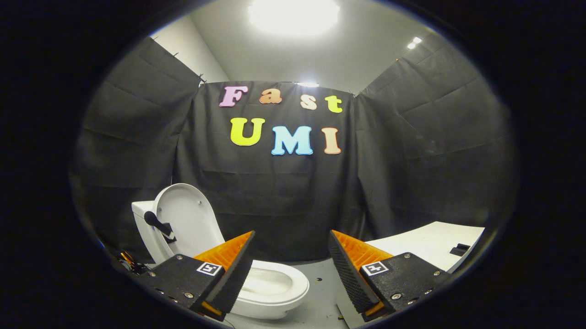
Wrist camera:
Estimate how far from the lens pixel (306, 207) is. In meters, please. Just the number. 1.269
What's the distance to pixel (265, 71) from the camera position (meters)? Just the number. 2.894
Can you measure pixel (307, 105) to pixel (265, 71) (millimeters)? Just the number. 2528
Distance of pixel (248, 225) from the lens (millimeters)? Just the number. 1140
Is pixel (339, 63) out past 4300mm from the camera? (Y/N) N
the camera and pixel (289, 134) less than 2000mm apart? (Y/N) Y
